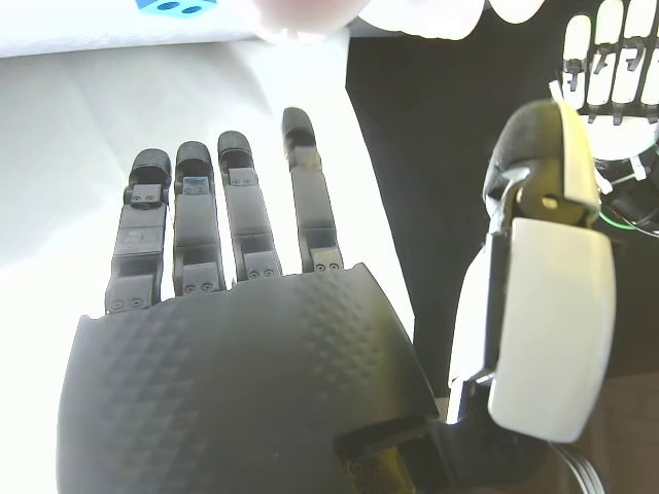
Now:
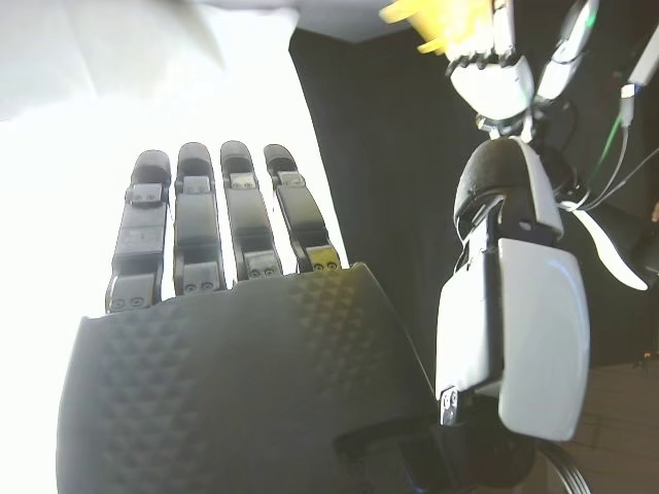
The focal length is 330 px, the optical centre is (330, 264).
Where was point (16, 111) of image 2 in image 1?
[53, 236]
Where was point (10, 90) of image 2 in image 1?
[42, 214]
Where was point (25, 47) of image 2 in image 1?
[48, 158]
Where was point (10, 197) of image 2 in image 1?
[63, 330]
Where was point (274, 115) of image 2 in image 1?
[328, 156]
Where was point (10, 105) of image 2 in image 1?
[45, 232]
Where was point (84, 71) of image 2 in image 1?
[119, 166]
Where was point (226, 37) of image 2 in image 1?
[268, 76]
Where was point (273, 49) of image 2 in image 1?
[323, 81]
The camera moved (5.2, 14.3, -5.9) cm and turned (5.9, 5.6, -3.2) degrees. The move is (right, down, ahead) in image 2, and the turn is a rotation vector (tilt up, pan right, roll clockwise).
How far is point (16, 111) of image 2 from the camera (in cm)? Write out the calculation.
Same point in image 1: (53, 236)
Lens distortion: too large to triangulate
Depth by eye ≈ 30.9 cm
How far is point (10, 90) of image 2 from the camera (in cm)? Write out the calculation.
Same point in image 1: (42, 214)
Lens distortion: too large to triangulate
Depth by eye ≈ 30.3 cm
